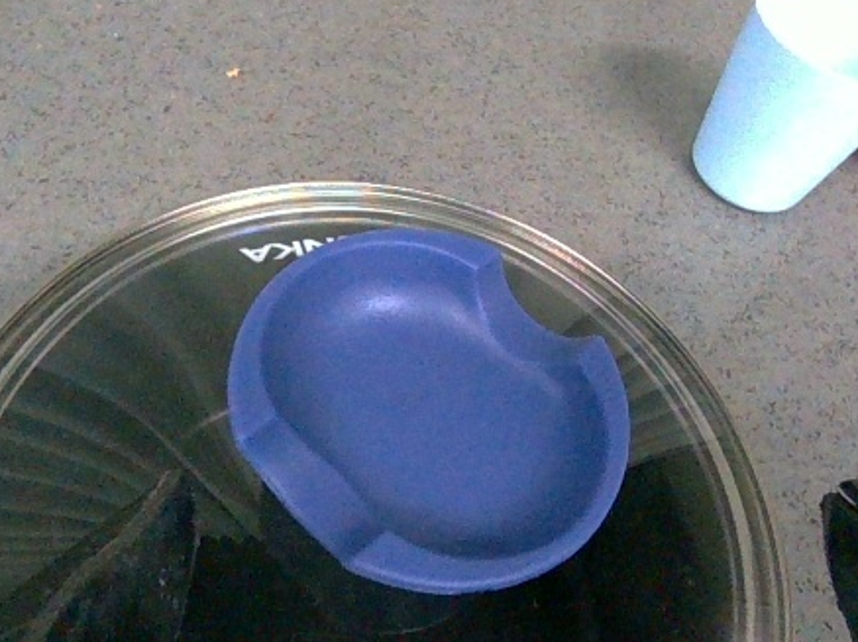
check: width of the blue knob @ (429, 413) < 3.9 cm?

Nope

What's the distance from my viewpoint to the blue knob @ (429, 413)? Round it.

5 in, roughly.

